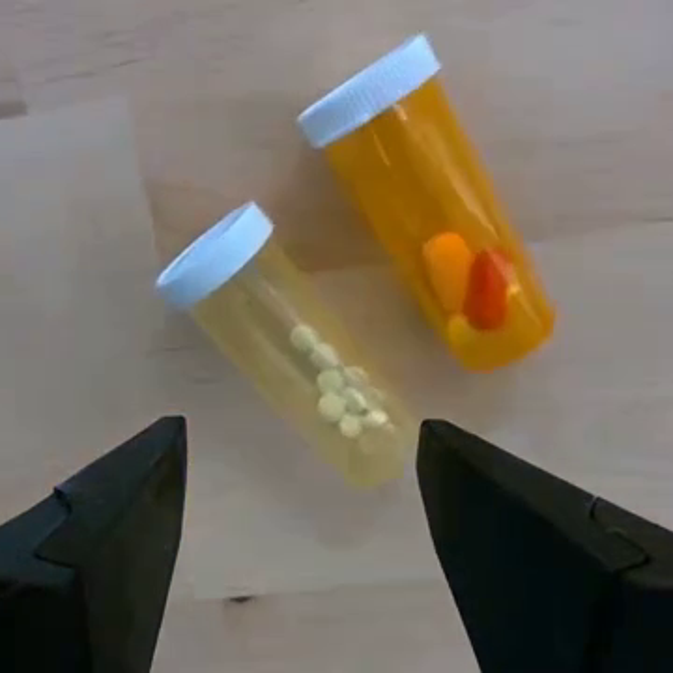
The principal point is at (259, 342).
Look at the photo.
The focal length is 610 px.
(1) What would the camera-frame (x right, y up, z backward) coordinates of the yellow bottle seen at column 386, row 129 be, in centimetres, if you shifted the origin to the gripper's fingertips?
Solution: (1.5, 6.1, -1.1)
